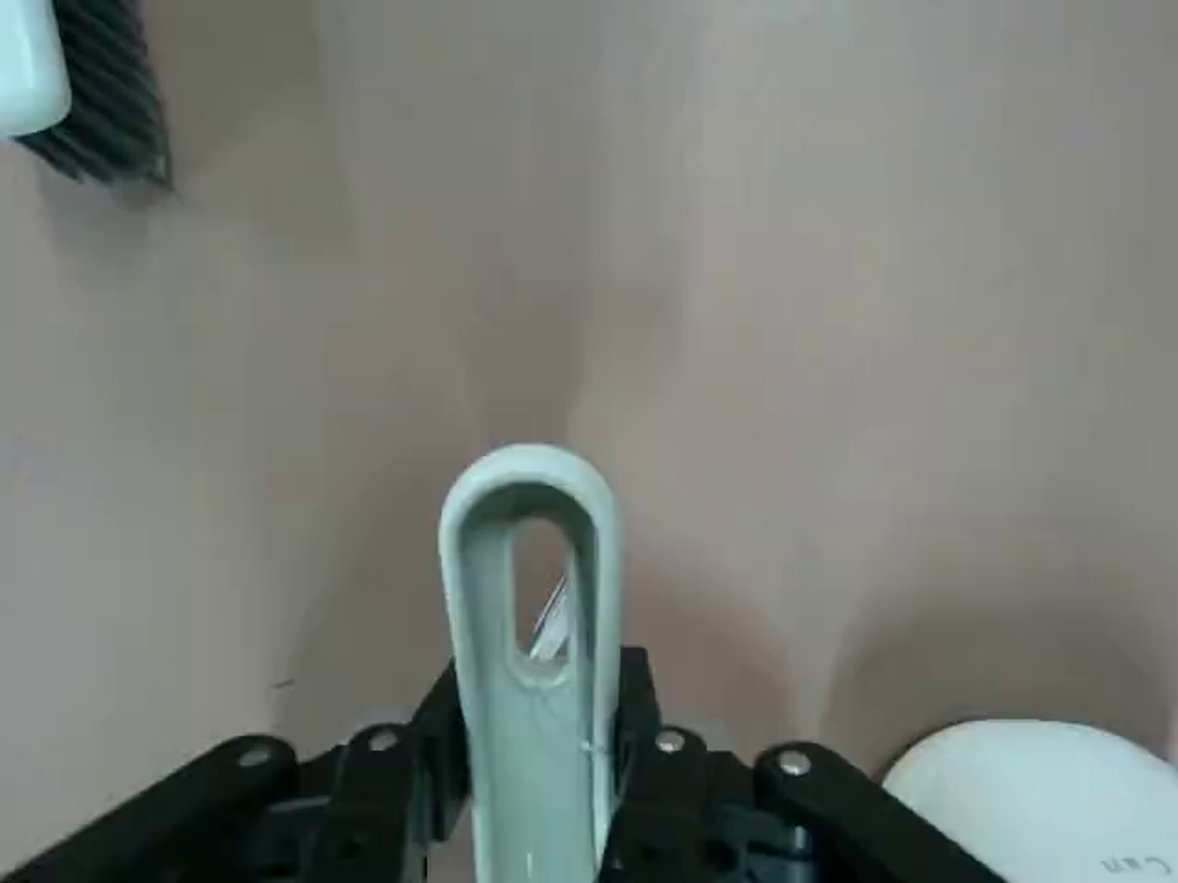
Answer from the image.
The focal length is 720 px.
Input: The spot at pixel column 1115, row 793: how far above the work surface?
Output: 0.054m
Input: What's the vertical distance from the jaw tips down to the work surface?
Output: 0.130m
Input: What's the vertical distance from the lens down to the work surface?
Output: 0.272m
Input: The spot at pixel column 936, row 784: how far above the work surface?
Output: 0.032m
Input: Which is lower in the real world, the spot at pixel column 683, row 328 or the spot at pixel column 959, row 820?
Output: The spot at pixel column 683, row 328
